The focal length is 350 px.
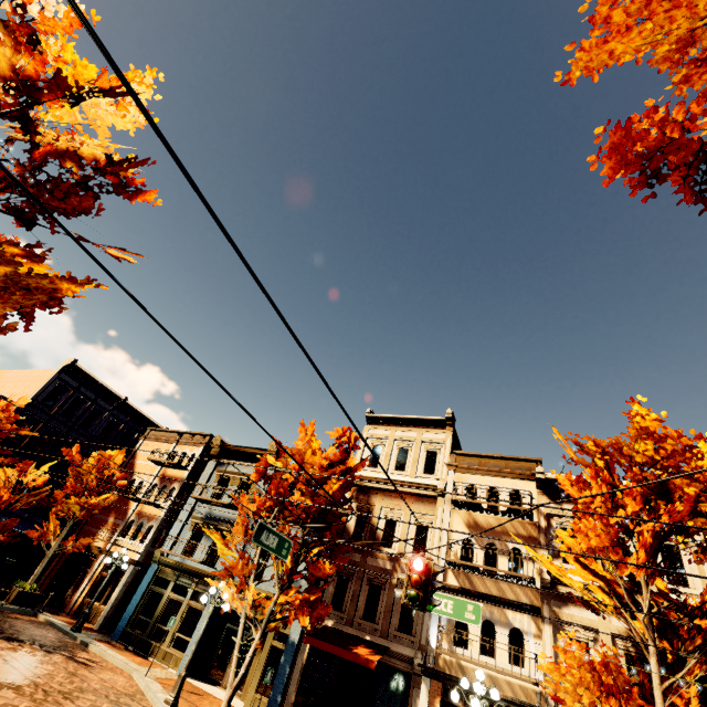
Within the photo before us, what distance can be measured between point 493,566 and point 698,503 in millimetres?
8648

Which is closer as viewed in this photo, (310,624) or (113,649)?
(310,624)

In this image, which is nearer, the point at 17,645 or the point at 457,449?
the point at 17,645

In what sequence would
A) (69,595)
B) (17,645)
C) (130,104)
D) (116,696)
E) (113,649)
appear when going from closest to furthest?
1. (130,104)
2. (116,696)
3. (17,645)
4. (113,649)
5. (69,595)

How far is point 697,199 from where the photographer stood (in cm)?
307

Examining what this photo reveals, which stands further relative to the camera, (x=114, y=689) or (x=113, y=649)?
(x=113, y=649)

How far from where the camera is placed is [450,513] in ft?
55.2

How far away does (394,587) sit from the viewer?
15.5 meters

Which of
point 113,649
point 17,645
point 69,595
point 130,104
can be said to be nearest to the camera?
point 130,104

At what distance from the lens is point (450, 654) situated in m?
12.5

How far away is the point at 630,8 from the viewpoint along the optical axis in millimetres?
3938

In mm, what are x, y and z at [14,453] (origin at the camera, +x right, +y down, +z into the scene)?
(-23242, 6863, 24266)

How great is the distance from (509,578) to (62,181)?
18.2 meters

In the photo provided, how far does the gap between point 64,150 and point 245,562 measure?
45.5ft

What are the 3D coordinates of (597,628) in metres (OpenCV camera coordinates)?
(8.50, 9.58, 12.34)

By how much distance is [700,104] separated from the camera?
9.55 ft

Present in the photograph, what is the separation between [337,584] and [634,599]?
37.5 feet

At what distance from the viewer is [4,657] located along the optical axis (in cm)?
1141

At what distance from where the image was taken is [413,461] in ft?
62.7

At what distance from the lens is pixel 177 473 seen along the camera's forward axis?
25.1m

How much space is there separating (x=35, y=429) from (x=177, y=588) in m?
16.5

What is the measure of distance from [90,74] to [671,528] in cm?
1576

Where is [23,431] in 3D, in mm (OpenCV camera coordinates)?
(-17155, 4052, 18391)
